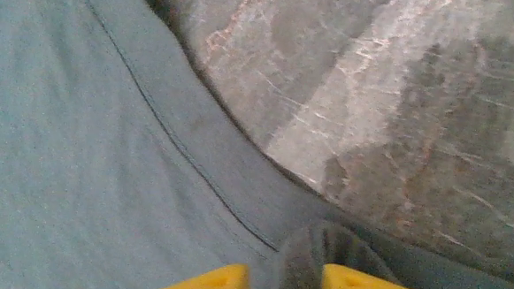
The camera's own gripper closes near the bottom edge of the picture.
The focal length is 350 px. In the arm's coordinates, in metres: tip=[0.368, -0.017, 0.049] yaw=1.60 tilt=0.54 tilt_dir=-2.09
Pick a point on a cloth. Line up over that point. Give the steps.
Cloth: at (134, 193)
Spot straight below the gripper: (298, 269)
Offset right in the image ≈ -0.091 m
Offset up in the image ≈ 0.005 m
Image right, in the arm's axes = (cos(yaw), sin(yaw)) = (cos(1.60), sin(1.60)) = (-0.029, 1.000)
Image up, in the arm's axes = (-sin(yaw), cos(yaw)) = (-1.000, -0.029)
Move = offset right × image right + offset up × image up = -0.091 × (-0.029, 1.000) + 0.005 × (-1.000, -0.029) = (-0.002, -0.091) m
New position = tip + move = (0.368, -0.017) + (-0.002, -0.091) = (0.366, -0.108) m
Distance to move = √((-0.002)² + (-0.091)²) = 0.091 m
Already lined up (within 0.02 m)? 0.091 ≥ 0.02, so no
